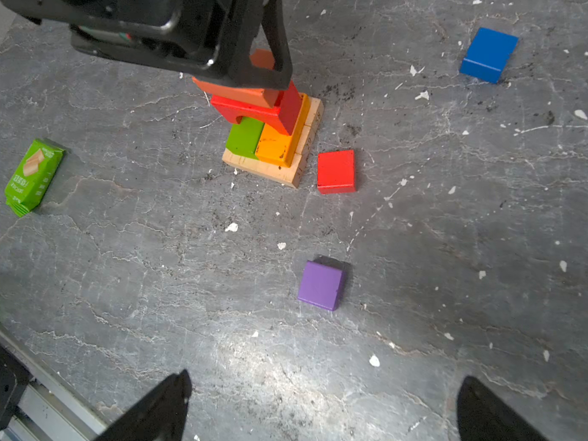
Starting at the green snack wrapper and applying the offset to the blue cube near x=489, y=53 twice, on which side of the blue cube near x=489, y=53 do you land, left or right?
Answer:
right
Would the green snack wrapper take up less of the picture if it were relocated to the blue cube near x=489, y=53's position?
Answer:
no
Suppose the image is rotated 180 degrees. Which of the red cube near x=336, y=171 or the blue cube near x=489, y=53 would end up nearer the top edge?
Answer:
the red cube
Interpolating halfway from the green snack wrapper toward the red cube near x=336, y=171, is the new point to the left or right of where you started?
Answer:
right
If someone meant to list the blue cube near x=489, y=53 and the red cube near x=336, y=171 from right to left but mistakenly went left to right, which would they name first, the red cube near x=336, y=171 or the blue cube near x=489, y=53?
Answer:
the red cube
